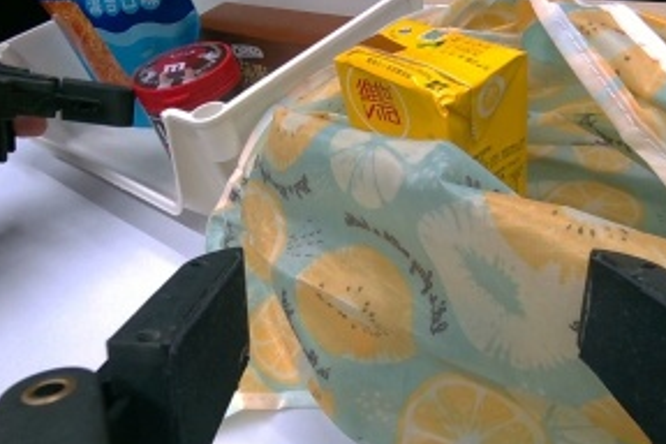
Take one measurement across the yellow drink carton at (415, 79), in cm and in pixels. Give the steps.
Actual span ~ 7.4 cm
Edges: (346, 51), (526, 124)
Span in pixels = sqrt((526 - 346)**2 + (124 - 51)**2) = 194 px
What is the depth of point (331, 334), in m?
0.168
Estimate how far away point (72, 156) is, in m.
0.378
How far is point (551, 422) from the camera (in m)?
0.135
